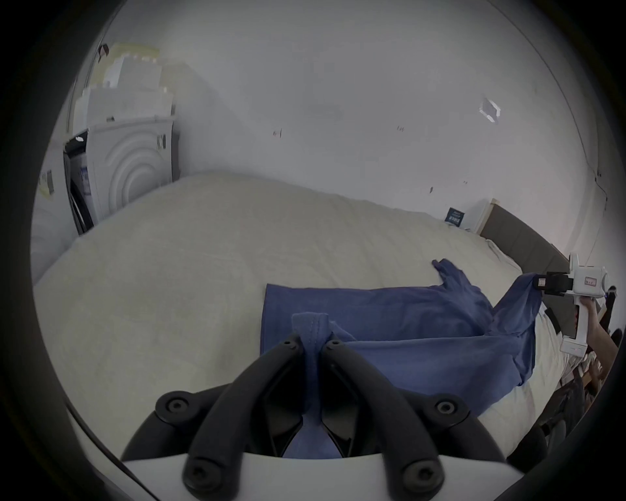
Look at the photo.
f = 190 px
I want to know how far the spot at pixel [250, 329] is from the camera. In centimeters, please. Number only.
24.0

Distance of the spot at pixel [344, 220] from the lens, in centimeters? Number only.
63.5

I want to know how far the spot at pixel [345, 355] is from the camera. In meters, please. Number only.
0.078

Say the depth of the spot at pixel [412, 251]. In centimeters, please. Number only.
55.4

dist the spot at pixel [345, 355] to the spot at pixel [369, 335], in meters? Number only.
0.219

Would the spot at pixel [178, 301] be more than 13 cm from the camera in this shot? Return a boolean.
True

